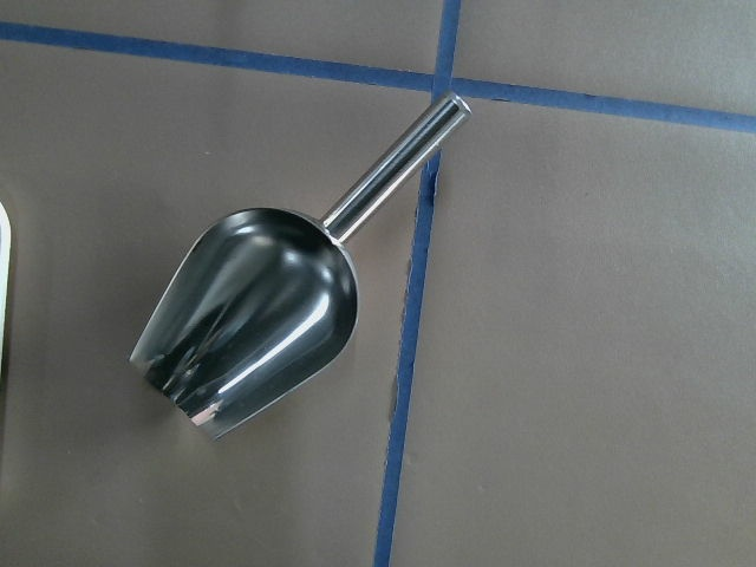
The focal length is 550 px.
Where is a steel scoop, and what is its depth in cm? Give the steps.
Location: (255, 312)
Opposite edges: (168, 396), (463, 101)
Size in pixels = sqrt((463 - 168)^2 + (396 - 101)^2) = 417 px
Real size: about 23.4 cm
Distance = focal length * real size / size in pixels = 550 * 23.4 / 417 = 30.9 cm
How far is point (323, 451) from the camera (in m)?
0.342
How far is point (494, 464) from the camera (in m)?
0.345
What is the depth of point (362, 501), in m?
0.345
